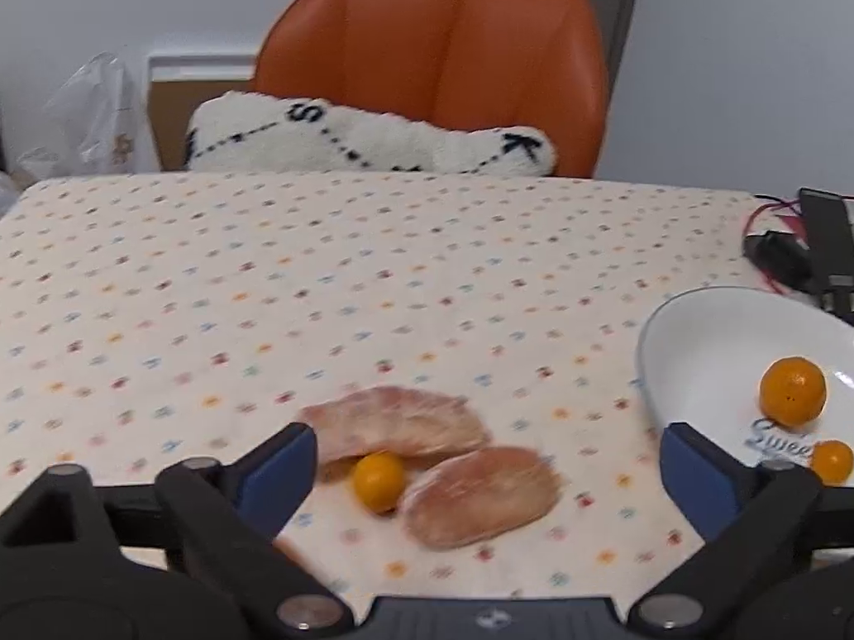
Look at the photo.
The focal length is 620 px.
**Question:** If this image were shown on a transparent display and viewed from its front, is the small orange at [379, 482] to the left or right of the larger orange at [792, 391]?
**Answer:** left

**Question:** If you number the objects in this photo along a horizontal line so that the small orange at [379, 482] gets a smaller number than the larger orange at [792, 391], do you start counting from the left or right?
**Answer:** left

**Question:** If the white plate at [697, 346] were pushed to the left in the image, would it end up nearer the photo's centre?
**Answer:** yes

